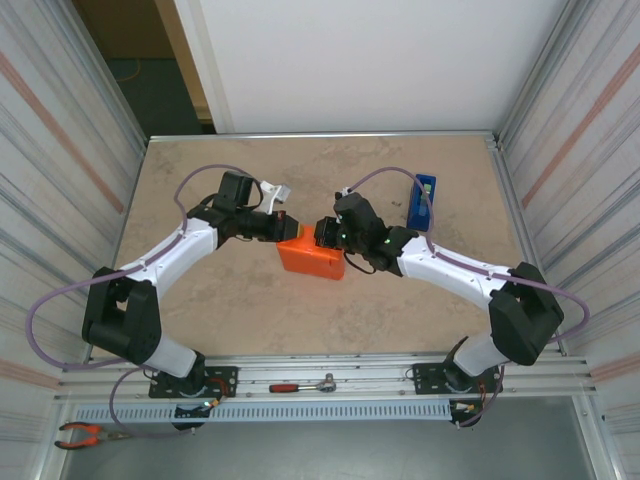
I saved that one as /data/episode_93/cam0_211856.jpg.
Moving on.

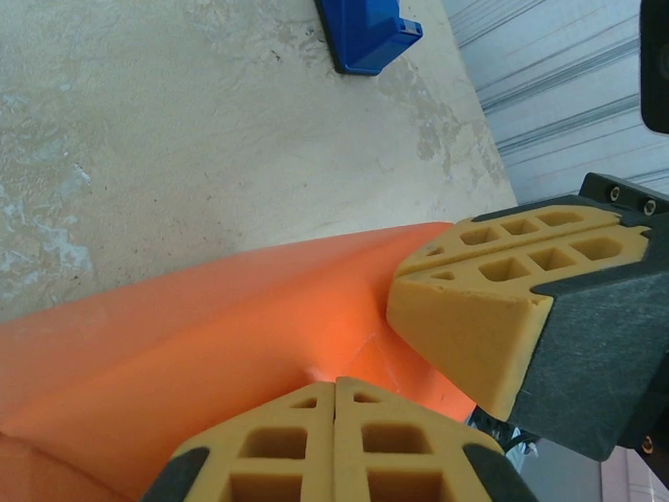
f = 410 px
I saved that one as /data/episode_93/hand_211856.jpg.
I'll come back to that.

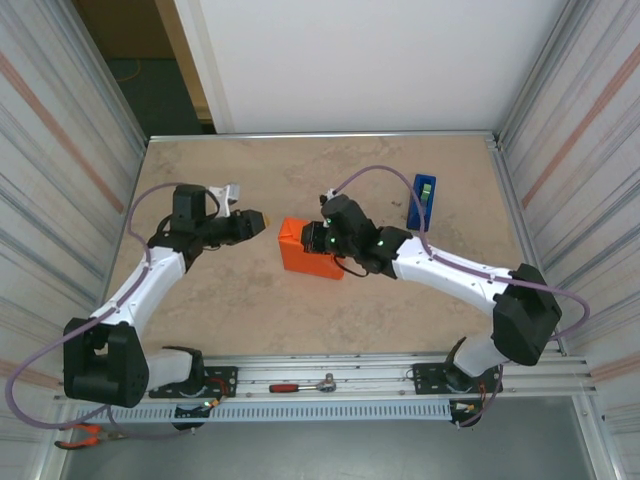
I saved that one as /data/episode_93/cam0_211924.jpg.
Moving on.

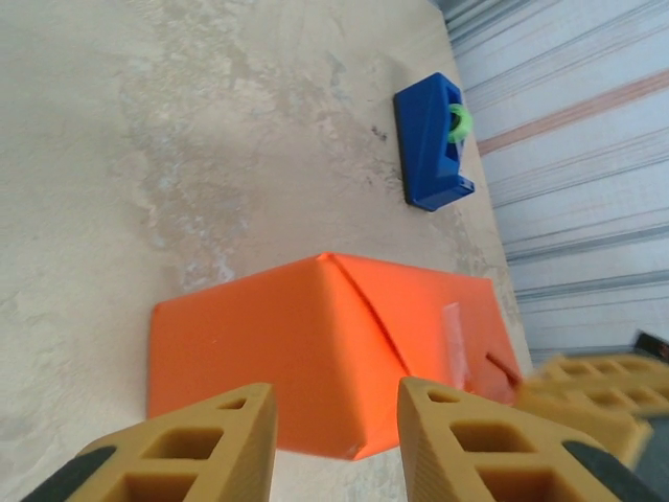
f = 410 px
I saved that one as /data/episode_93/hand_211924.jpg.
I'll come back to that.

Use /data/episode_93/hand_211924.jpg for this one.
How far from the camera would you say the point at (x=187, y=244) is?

27.1 cm

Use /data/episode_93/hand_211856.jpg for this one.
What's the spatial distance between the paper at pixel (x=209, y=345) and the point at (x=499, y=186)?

59.2 cm

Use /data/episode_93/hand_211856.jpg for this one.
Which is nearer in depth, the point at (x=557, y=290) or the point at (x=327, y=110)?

the point at (x=557, y=290)

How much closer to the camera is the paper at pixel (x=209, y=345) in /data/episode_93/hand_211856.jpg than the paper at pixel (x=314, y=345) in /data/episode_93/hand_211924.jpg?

6.5 cm

